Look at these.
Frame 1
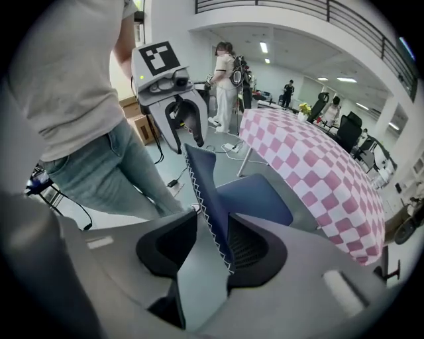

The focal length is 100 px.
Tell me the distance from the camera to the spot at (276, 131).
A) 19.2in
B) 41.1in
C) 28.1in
A
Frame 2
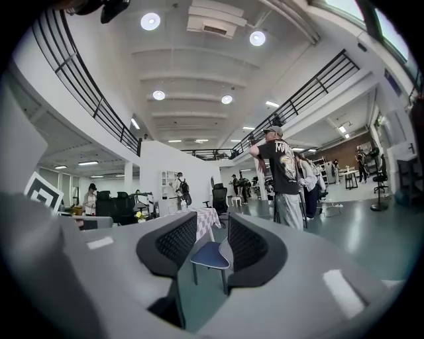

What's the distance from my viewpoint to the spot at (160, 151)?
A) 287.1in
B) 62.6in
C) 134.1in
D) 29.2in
C
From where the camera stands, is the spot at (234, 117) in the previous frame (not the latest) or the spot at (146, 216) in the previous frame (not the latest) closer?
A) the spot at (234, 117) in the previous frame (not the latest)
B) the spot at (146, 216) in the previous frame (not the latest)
B
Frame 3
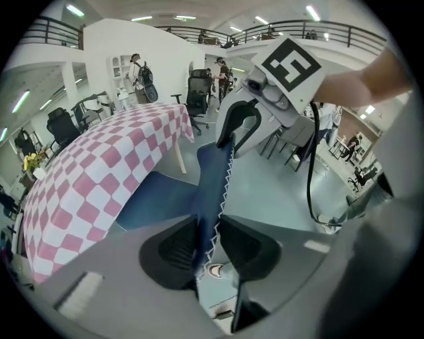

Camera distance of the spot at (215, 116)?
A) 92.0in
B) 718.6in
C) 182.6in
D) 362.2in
A
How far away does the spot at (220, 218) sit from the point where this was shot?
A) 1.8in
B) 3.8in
B
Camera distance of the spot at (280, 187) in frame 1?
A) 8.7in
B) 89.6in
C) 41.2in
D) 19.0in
C
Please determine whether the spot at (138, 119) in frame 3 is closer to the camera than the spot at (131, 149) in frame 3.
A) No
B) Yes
A
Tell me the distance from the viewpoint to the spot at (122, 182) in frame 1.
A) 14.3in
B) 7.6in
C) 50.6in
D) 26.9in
A
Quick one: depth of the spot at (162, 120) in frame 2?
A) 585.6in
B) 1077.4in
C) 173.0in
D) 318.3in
C
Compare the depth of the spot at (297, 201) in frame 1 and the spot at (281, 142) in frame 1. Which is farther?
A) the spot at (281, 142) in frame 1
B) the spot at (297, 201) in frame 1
B
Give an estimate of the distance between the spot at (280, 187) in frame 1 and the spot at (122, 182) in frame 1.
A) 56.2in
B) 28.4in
A
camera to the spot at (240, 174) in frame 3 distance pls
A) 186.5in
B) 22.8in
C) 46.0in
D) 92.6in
C
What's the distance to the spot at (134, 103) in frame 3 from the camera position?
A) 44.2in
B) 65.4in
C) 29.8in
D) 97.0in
B
